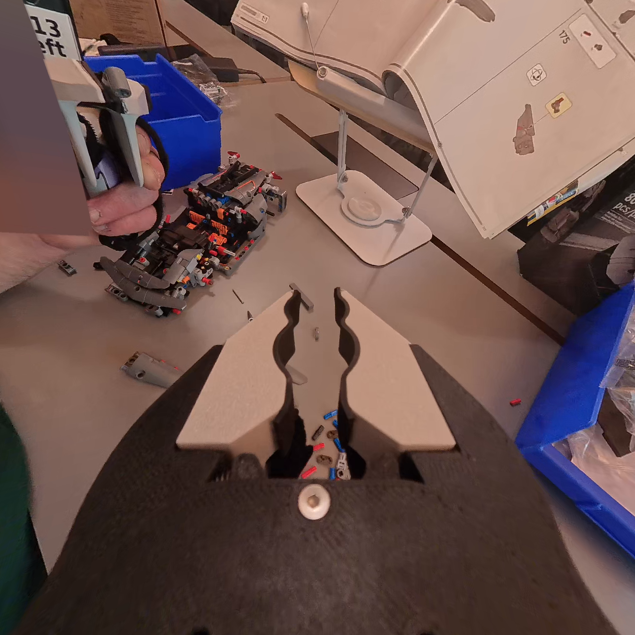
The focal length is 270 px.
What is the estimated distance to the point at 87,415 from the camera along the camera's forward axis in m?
0.252

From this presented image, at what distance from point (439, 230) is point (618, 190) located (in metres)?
0.221

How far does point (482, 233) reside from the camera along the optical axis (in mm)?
307

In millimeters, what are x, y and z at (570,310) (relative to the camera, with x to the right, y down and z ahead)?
(412, -12, 434)

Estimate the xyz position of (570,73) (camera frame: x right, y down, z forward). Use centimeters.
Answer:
(25.8, -24.9, 27.2)

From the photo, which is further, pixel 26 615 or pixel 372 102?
pixel 372 102

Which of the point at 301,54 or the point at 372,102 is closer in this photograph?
the point at 372,102

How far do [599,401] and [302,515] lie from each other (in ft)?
1.007

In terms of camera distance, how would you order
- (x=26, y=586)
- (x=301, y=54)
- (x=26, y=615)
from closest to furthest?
1. (x=26, y=615)
2. (x=26, y=586)
3. (x=301, y=54)

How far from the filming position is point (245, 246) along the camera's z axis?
1.263ft

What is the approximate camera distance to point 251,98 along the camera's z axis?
648 millimetres

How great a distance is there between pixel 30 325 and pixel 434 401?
40.3cm

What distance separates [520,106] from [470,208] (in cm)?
11.0

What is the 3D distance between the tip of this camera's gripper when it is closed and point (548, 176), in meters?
0.317

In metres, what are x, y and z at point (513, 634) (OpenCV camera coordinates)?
(0.027, 0.043, 0.036)

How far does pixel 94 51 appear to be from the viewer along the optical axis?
58.2cm

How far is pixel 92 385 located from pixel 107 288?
10.9 cm

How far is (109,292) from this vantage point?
0.302 meters

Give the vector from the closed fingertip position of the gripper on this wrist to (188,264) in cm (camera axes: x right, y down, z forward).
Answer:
(-15.0, -4.6, 15.7)

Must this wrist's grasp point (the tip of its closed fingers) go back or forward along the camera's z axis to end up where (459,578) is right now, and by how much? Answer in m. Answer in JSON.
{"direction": "back", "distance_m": 0.112}

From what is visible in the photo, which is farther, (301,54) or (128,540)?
(301,54)

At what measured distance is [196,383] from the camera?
0.256 ft

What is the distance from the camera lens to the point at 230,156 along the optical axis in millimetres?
412

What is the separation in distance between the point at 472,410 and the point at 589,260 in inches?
18.98

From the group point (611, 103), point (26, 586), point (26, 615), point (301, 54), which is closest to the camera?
point (26, 615)

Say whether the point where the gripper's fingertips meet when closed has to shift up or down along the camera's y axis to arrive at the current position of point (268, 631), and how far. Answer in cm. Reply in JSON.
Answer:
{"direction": "down", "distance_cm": 5.8}

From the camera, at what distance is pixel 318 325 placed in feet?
1.135
